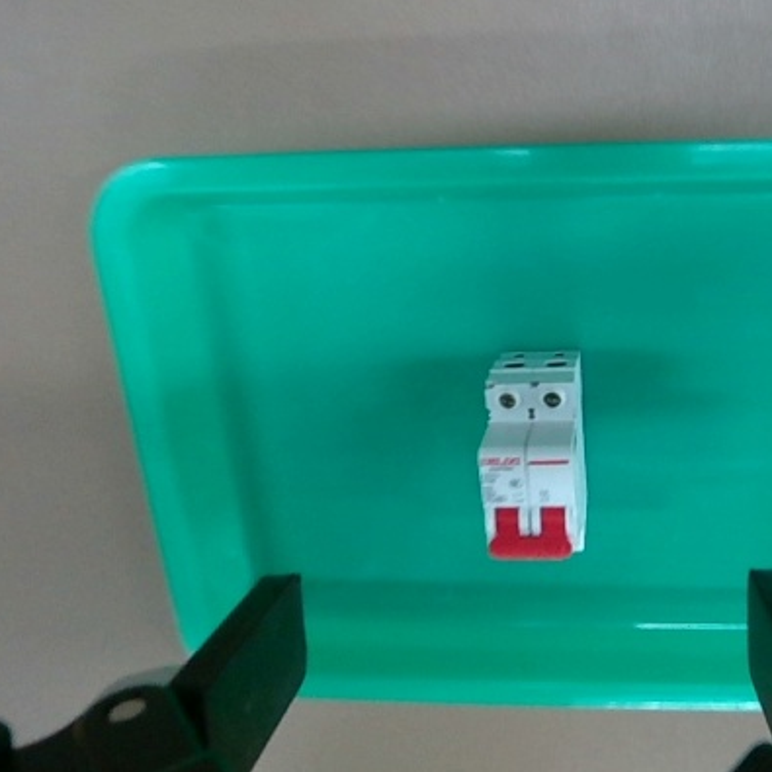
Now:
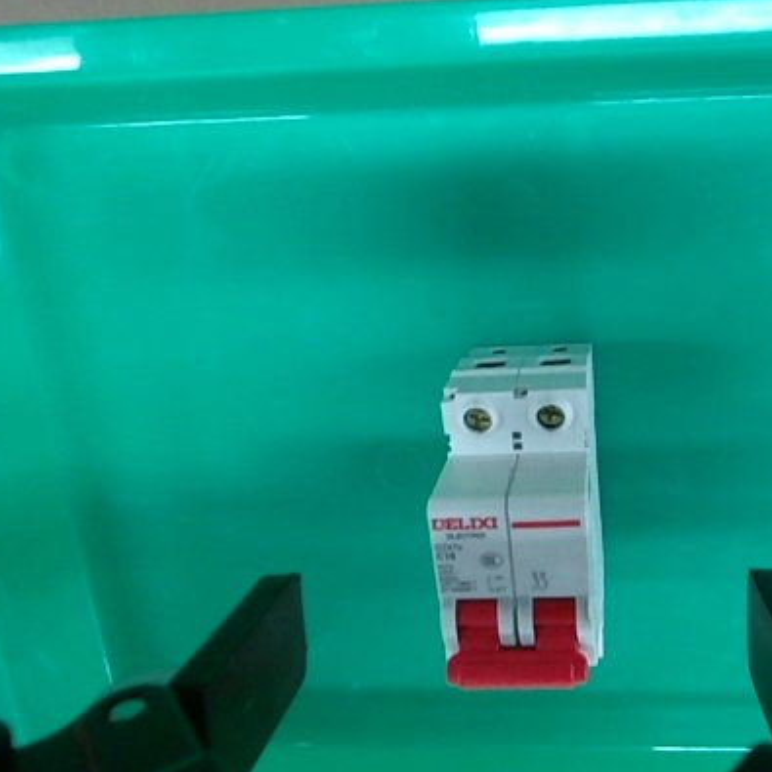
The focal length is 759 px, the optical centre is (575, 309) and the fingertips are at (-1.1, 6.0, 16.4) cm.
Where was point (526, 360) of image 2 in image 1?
[537, 362]
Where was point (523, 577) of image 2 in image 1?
[534, 493]
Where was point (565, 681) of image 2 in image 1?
[558, 556]
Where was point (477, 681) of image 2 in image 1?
[507, 555]
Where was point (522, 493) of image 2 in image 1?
[535, 444]
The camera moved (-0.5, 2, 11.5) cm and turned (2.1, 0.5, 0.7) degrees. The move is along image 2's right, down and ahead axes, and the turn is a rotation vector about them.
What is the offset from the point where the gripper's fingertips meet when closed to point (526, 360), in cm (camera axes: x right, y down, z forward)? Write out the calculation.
Same point in image 1: (537, 362)
Lens distortion: small, but there's too little parallax to triangulate reliably
Depth by eye ~ 20.6 cm
Right of the camera = (x - centre x) * depth / focal length = (526 - 575) * 20.6 / 759 = -1.3 cm
Down from the camera = (y - centre y) * depth / focal length = (360 - 309) * 20.6 / 759 = 1.4 cm
Offset = (right, down, depth) - fingertips = (-1.3, 1.4, 20.6) - (-1.1, 6.0, 16.4) = (-0.2, -4.6, 4.2) cm
Is that point where the fingertips would close? no
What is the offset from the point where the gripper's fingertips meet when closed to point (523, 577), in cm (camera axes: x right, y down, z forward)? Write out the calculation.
Same point in image 1: (534, 493)
Lens distortion: small
Corrected for the turn = (534, 493) rotated by (-2.1, -0.5, -0.7) degrees = (529, 523)
Disparity in y = 523 - 577 = -54 px
Pixels from centre = 523 - 309 = 214 px
Depth = (focal length * move down - pixels from centre * move ahead) / disparity = (759 * 2 - 214 * 11.5) / (-54) = (1518 - 2461) / (-54) = -943 / (-54) = 17.5 cm
Right of the camera = (x - centre x) * depth / focal length = (523 - 575) * 17.5 / 759 = -1.2 cm
Down from the camera = (y - centre y) * depth / focal length = (577 - 309) * 17.5 / 759 = 6.2 cm
Offset = (right, down, depth) - fingertips = (-1.2, 6.2, 17.5) - (-1.1, 6.0, 16.4) = (-0.1, 0.2, 1.1) cm
Is that point where the fingertips would close? maybe
